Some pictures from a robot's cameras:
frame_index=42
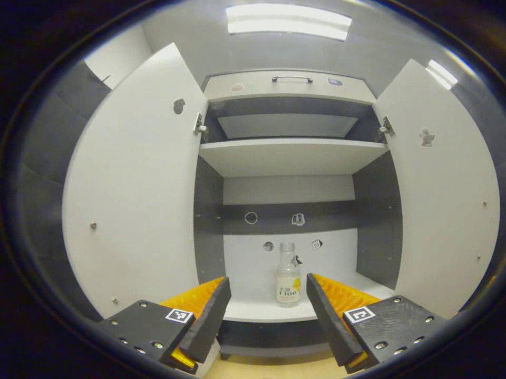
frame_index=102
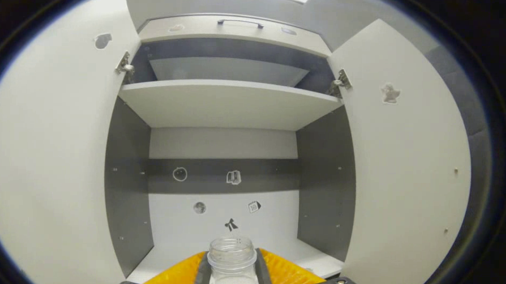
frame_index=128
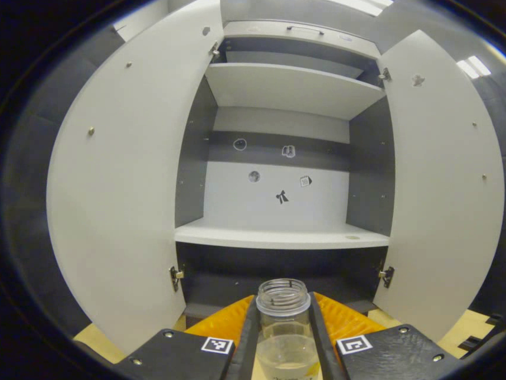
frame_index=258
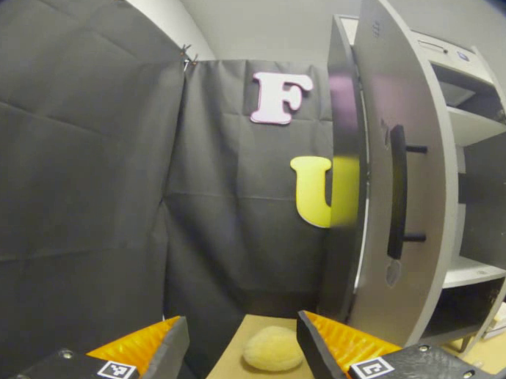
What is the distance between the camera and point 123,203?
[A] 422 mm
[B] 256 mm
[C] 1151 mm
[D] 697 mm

[D] 697 mm

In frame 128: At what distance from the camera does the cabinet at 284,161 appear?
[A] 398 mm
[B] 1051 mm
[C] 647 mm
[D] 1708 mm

[C] 647 mm

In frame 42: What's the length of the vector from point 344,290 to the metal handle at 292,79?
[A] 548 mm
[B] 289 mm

[A] 548 mm

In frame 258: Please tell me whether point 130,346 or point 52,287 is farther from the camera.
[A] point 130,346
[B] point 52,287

[B] point 52,287

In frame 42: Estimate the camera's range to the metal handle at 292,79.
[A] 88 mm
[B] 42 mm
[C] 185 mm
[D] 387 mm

[D] 387 mm

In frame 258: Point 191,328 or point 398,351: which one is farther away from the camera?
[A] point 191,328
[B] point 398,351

[A] point 191,328

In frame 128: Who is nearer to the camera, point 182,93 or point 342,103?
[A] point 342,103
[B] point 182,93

[B] point 182,93

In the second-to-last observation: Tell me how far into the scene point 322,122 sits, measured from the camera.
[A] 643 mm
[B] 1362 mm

[A] 643 mm

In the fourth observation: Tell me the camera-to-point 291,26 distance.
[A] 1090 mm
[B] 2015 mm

[B] 2015 mm

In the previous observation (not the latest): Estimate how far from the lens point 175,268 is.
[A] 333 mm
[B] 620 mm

[A] 333 mm

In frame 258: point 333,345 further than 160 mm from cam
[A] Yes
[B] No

[B] No

